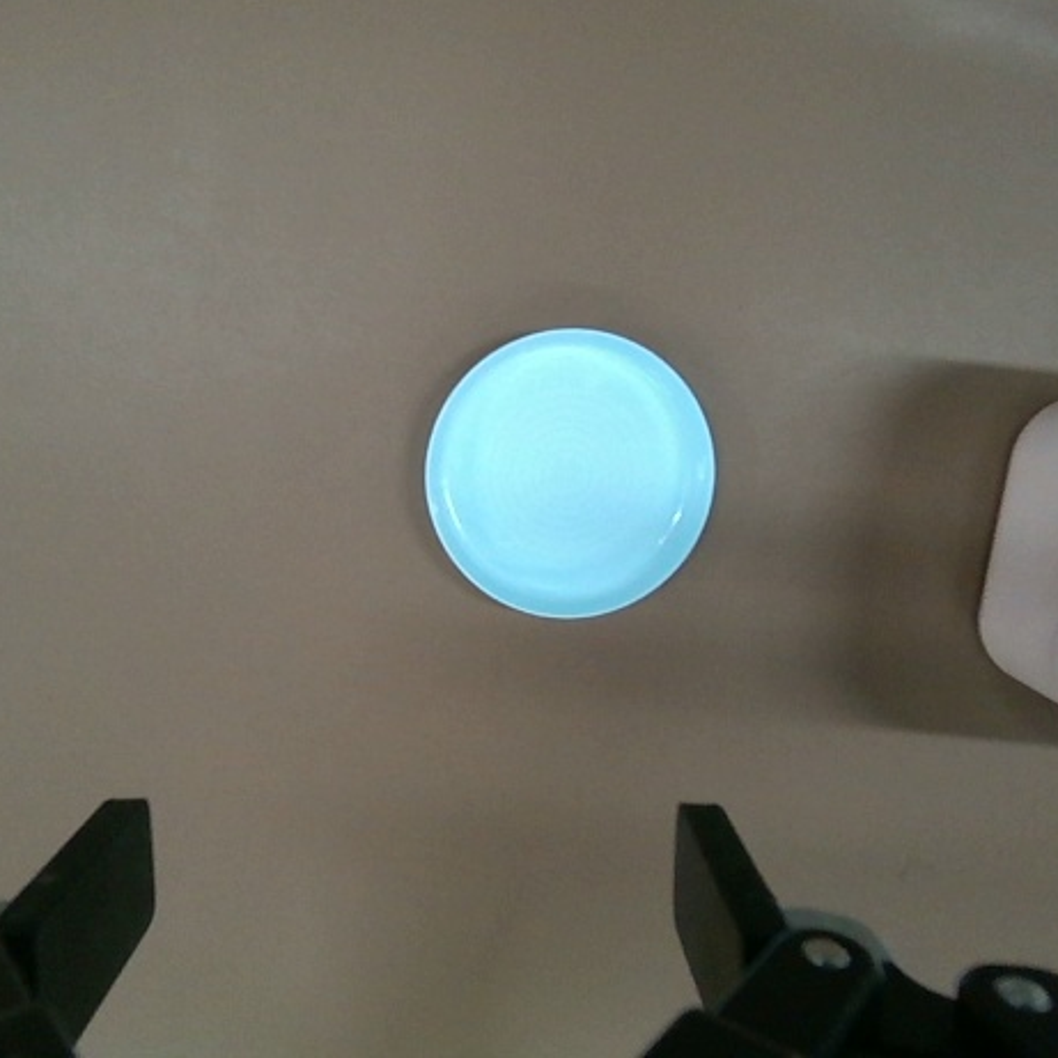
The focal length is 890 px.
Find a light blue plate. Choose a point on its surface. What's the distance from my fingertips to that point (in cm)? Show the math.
Where the fingertips would meet: at (412, 853), depth ≈ 16.4 cm
Light blue plate: at (570, 460), depth ≈ 58.1 cm
Ahead = object depth − fingertip depth = 58.1 − 16.4 = 41.7 cm
Right of the fingertips ≈ 7.6 cm
Down from the fingertips ≈ -9.9 cm
Distance = √(ahead² + right² + down²) = √(41.7² + 7.6² + (-9.9)²) = 43.5 cm
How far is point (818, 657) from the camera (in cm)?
61.6
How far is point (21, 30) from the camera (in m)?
0.533
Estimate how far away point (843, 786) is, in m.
0.630
